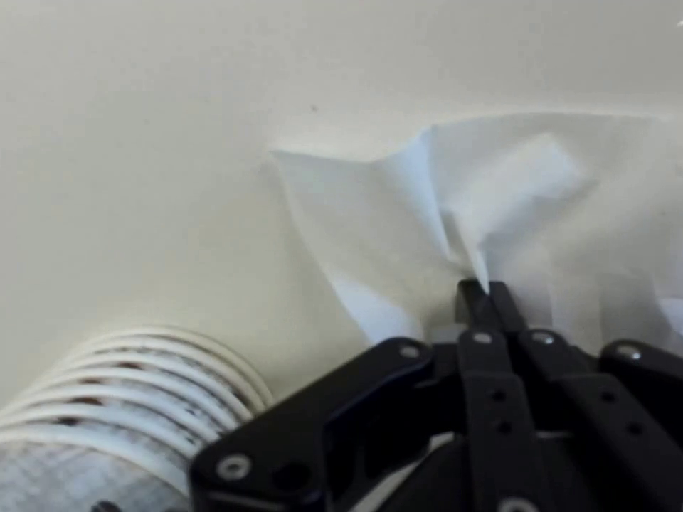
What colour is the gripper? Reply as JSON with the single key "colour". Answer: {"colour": "black"}
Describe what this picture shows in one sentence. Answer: A black gripper pinches a thin, crumpled white sheet that looks like tissue or paper towel on a pale surface, with a stack of rounded white rims at the lower left.
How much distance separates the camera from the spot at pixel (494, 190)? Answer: 15.8 centimetres
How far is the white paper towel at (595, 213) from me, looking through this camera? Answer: 15.9 centimetres
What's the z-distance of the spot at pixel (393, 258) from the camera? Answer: 16.9 centimetres
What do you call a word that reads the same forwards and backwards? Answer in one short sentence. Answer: It is called a palindrome.
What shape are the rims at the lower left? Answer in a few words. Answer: Curved, like nested arcs
